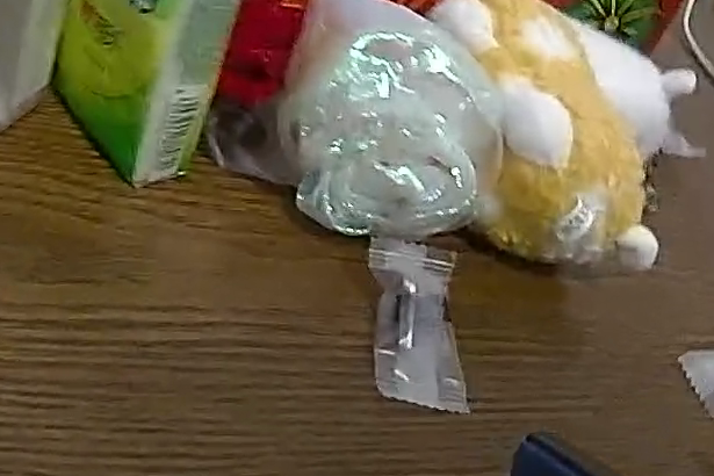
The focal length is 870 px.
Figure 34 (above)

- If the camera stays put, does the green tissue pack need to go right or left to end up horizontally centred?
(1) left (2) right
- (2) right
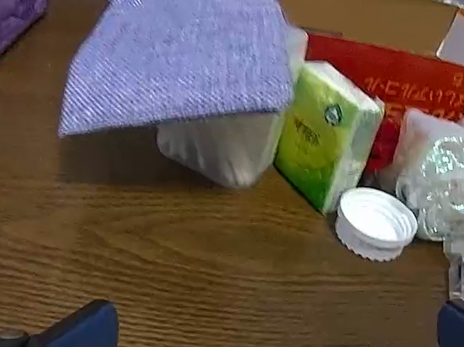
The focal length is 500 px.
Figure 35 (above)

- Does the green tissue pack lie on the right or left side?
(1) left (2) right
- (2) right
